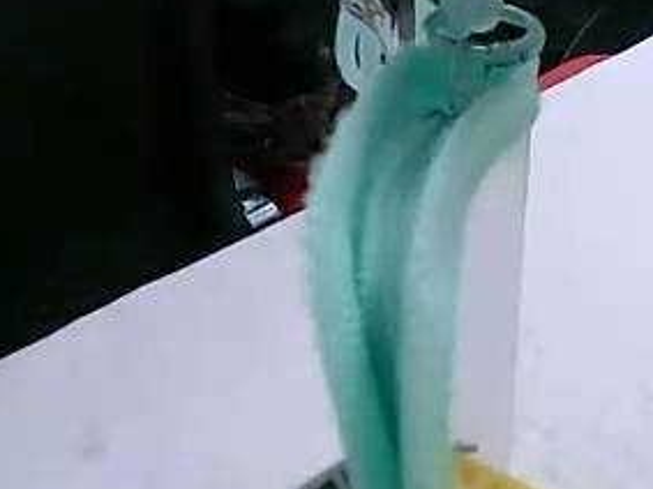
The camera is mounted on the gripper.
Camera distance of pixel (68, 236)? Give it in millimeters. Roughly 753 millimeters from the viewpoint.
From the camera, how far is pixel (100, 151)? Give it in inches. It's 29.0 inches away.
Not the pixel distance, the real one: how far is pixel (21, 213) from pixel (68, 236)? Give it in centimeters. Best guess: 4.2 centimeters.
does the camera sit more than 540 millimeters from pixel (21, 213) yes
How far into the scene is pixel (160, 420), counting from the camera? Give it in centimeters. Estimated at 45.7 centimeters.
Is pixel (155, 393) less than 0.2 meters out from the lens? no
